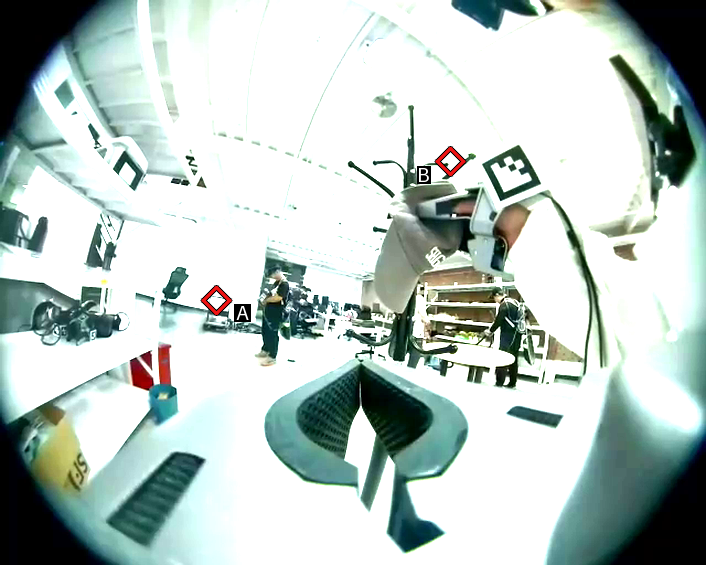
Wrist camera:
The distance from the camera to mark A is 328 cm.
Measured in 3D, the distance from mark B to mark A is 507 cm.
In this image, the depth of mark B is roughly 153 cm.
